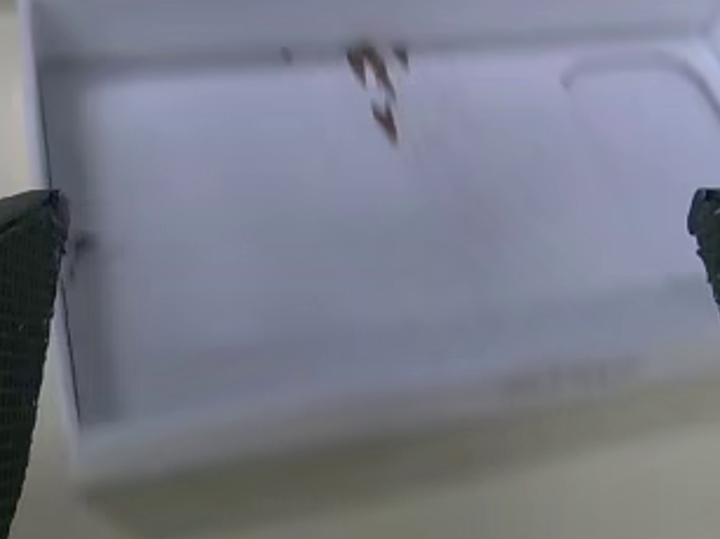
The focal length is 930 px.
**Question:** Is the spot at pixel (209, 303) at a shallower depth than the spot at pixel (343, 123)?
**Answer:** Yep.

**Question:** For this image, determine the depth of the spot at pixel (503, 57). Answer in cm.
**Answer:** About 21.8 centimeters.

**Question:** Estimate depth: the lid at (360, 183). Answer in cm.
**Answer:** About 19.2 centimeters.

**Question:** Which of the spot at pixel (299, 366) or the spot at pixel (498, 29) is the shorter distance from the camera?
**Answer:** The spot at pixel (299, 366).

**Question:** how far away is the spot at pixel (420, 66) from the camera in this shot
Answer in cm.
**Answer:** About 21.2 centimeters.

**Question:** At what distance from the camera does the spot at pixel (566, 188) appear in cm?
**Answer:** About 20.1 centimeters.

